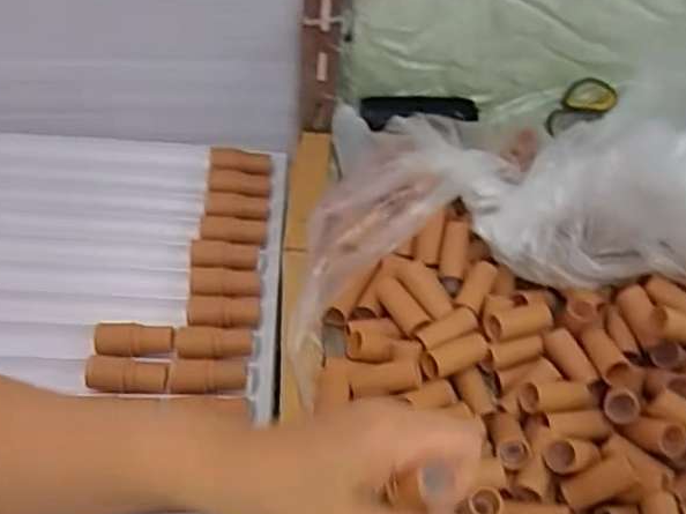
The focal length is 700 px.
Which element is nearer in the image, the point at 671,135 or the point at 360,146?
the point at 671,135

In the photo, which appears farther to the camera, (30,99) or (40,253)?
(30,99)

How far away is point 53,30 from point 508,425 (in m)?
0.528

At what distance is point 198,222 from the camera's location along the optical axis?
0.625 metres

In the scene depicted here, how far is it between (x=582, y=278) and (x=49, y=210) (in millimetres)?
453

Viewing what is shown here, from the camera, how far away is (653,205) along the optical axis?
0.476 m

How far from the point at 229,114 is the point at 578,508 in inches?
20.36

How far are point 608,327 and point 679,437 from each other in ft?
0.368

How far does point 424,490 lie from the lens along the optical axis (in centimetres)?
30.9

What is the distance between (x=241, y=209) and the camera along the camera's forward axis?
639 mm

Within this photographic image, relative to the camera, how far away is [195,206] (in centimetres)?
64.5

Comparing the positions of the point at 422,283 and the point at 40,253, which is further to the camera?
the point at 40,253

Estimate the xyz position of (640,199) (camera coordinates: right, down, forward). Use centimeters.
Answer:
(20.5, -3.9, 48.1)

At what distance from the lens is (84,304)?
1.861 ft

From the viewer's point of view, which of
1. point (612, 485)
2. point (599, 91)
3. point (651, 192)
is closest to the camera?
point (612, 485)

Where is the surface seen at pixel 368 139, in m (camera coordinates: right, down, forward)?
(0.023, -0.098, 0.599)

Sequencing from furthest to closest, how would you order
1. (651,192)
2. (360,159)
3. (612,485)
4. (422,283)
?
(360,159)
(422,283)
(651,192)
(612,485)

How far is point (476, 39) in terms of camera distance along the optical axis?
2.152 ft

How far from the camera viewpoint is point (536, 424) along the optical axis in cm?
45.7

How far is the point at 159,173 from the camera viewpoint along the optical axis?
671 millimetres

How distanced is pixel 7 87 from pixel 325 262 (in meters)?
0.408

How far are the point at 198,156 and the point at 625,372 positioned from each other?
1.427ft

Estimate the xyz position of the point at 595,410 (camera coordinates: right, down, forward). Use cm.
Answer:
(17.3, 10.5, 46.7)
